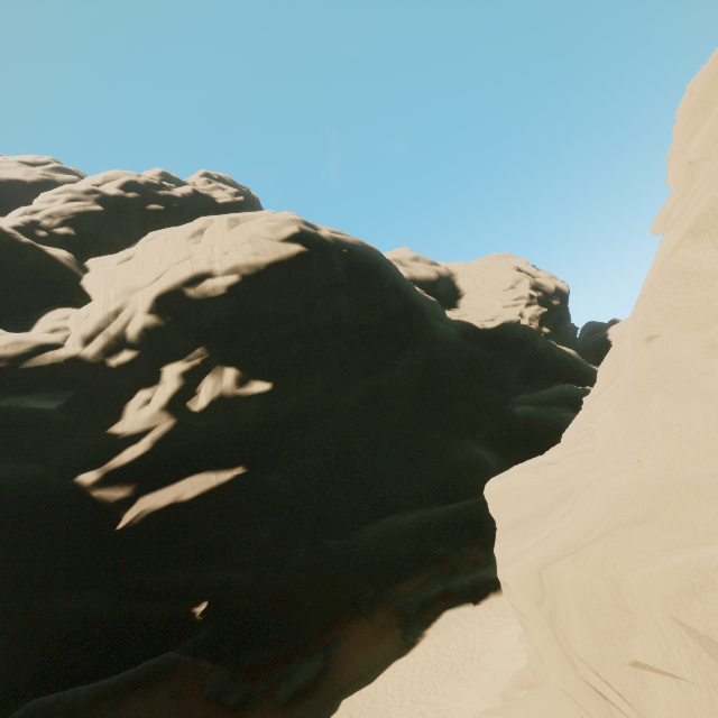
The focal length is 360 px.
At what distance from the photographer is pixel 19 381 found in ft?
80.2

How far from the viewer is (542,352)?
180 feet

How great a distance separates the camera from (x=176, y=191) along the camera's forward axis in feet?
168

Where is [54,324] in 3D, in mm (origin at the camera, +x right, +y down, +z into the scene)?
(-24300, -2730, 28641)

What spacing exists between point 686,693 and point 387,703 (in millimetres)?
18181

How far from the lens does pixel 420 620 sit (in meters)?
23.7

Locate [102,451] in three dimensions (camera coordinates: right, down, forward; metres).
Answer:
(-16.90, 6.10, 23.67)

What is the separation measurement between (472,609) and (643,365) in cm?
2312

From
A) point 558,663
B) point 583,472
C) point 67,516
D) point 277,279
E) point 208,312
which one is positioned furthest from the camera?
point 277,279

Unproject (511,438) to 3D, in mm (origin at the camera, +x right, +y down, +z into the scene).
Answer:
(16117, 8386, 38062)

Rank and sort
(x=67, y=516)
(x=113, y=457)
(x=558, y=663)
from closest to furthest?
(x=558, y=663) < (x=67, y=516) < (x=113, y=457)

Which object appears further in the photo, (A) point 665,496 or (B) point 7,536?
(B) point 7,536

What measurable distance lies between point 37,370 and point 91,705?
22117 millimetres

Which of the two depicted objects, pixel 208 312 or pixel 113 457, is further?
pixel 208 312

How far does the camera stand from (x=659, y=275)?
7316 mm

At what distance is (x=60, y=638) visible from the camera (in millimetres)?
15992

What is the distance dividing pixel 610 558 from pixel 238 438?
2437cm

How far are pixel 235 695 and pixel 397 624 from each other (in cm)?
1050

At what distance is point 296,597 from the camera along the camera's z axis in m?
22.8

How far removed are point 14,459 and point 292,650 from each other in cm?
2128

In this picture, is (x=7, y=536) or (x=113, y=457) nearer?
(x=7, y=536)

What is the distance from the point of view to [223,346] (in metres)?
27.6

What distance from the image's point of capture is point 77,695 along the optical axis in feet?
69.1
